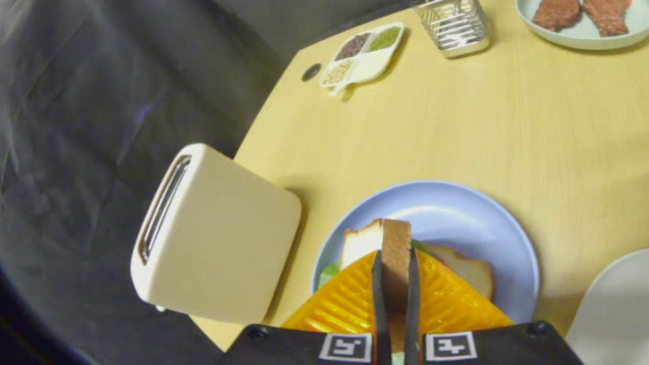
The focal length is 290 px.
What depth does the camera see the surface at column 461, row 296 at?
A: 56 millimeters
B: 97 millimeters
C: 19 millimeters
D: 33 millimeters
B

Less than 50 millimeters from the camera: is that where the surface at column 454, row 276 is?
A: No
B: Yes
A

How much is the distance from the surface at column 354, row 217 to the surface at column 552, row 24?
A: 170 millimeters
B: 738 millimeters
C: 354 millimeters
C

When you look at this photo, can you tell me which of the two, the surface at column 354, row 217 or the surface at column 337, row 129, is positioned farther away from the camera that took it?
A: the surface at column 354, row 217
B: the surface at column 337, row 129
B

